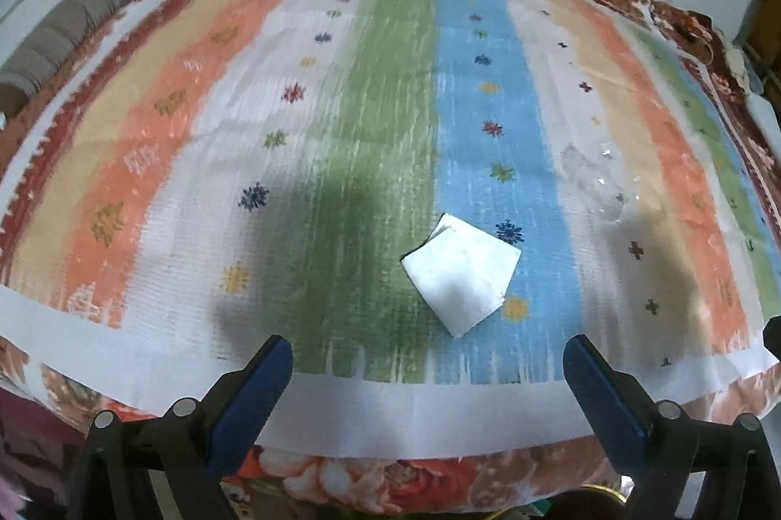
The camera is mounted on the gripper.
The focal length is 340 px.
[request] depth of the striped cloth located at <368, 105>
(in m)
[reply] 0.281 m
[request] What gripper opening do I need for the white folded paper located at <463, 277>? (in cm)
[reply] 6.9 cm
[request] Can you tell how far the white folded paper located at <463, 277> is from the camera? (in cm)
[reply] 22.5 cm
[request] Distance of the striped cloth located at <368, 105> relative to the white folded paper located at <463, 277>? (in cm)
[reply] 17.7 cm
